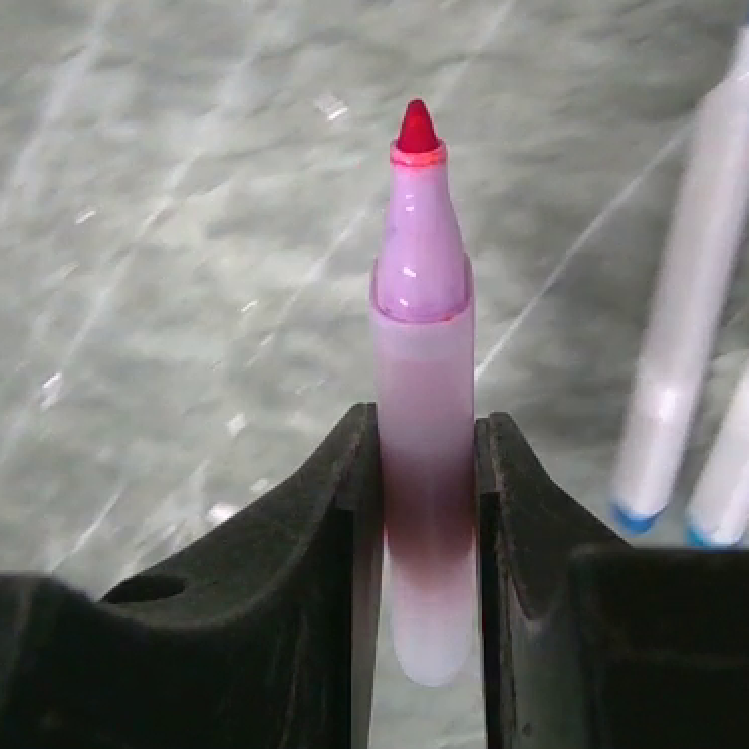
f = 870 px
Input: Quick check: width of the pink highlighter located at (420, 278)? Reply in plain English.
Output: The pink highlighter located at (420, 278) is approximately 0.5 inches in width.
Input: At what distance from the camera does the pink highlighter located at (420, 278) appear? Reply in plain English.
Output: The range from the camera to the pink highlighter located at (420, 278) is 4.4 inches.
